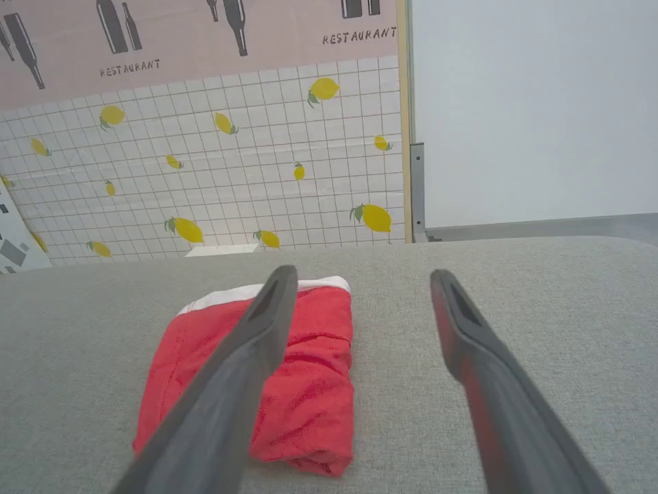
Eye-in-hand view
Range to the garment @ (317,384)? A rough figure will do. 22 centimetres
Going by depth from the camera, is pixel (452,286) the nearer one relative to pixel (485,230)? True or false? True
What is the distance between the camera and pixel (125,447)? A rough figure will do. 25 centimetres
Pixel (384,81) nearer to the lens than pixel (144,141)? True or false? True
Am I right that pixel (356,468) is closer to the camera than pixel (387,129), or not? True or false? True
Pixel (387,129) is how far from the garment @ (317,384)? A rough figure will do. 75 centimetres
